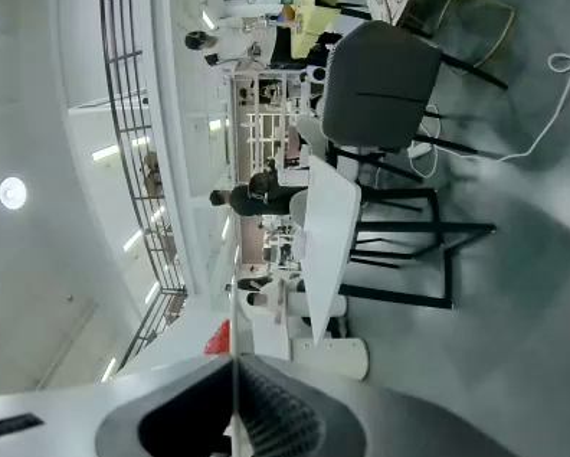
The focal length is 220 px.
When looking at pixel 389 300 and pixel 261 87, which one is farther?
pixel 261 87

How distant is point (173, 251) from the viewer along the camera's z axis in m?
4.782

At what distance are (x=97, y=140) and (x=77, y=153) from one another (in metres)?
1.436

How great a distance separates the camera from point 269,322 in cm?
269.9

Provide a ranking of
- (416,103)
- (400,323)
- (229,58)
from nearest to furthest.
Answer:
(416,103) → (400,323) → (229,58)

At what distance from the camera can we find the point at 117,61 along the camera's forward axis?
2.596 m

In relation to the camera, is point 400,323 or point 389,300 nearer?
point 389,300

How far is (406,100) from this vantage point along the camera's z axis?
0.705 meters

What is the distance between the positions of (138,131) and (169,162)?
3.275 ft

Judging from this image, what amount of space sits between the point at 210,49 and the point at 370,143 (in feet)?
7.194

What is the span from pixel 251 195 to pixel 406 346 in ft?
5.826

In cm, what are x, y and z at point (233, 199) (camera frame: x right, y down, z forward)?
(-61.1, -35.8, 259.0)

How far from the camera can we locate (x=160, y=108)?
9.601ft

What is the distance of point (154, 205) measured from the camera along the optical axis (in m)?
4.240

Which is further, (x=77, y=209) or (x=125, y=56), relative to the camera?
(x=77, y=209)

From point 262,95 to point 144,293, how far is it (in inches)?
294.29

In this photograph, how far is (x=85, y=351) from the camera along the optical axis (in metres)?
3.718

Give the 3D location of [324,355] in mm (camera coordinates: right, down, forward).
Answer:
(386, 1099, 1759)

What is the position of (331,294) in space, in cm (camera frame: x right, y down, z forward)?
(17.4, 23.6, 77.6)

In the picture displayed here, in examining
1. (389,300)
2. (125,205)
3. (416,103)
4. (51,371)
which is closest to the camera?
(416,103)

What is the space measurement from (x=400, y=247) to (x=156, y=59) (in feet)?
13.381

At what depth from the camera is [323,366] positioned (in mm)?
1684

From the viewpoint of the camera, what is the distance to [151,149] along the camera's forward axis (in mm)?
3616
